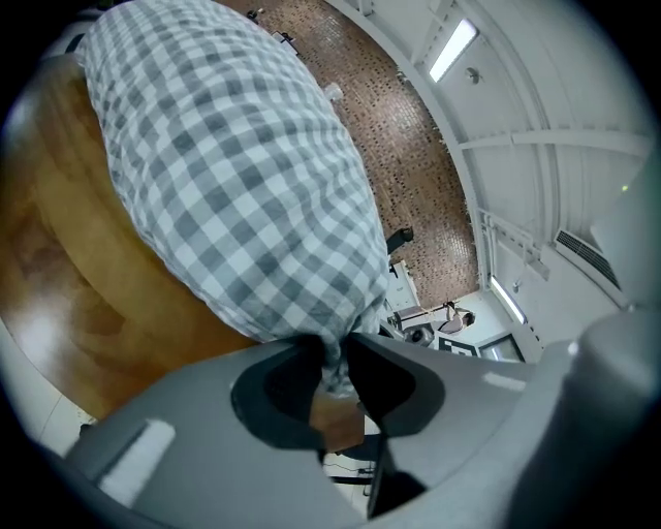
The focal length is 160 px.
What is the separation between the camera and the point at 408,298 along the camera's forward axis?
3349mm

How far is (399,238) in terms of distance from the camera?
205.7 centimetres

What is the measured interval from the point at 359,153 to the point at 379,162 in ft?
1.275

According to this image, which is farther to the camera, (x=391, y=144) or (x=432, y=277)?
(x=432, y=277)

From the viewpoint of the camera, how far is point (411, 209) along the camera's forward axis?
9.220 ft

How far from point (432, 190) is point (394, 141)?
116.9 cm

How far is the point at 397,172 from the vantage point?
251.4cm

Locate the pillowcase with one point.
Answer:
(333, 356)

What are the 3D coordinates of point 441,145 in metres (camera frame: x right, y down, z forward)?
(1.938, -2.120, 2.121)

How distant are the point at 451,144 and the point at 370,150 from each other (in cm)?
156.0

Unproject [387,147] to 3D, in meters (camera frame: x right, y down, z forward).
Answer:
(0.927, -2.015, 2.322)

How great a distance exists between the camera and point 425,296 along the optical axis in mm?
3795

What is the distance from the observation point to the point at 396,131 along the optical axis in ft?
7.072

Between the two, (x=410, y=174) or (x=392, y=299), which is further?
(x=392, y=299)

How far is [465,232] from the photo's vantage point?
9.362 feet

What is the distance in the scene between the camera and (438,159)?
2266 mm

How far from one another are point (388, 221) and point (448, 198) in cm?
132.8

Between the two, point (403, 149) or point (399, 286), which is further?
point (399, 286)
